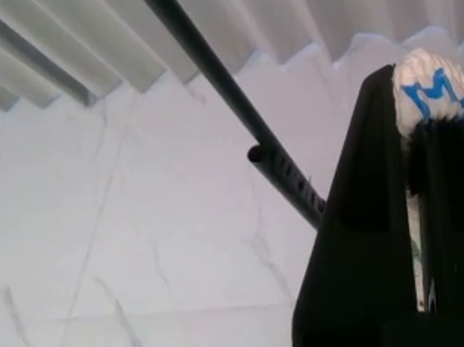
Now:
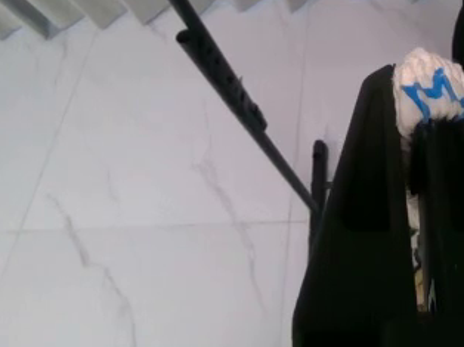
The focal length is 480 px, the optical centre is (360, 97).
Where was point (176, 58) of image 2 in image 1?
[217, 122]
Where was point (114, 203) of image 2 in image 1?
[164, 283]
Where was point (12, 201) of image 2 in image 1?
[60, 284]
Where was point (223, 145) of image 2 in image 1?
[274, 215]
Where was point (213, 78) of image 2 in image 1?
[284, 191]
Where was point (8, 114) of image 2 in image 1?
[51, 189]
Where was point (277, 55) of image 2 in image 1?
[321, 114]
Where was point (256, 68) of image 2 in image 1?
[301, 129]
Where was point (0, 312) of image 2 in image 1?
out of view
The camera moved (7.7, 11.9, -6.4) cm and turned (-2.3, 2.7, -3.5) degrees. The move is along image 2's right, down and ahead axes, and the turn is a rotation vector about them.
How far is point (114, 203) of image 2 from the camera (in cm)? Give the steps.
Match in image 1: (164, 283)
Lens distortion: small
Corrected for the turn = (164, 283) rotated by (2.3, -2.7, 3.5) degrees = (130, 252)
Parallax in y = 252 - 203 = 49 px
Pixels from centre = 252 - 97 = 155 px
Depth = (focal length × move down - pixels from centre × move ahead) / parallax = (480 × 11.9 - 155 × (-6.4)) / 49 = (5712 - (-992)) / 49 = 6704 / 49 = 136.8 cm
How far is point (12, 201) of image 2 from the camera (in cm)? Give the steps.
Match in image 1: (60, 284)
Lens distortion: too large to triangulate
Depth by eye ≈ 139.4 cm
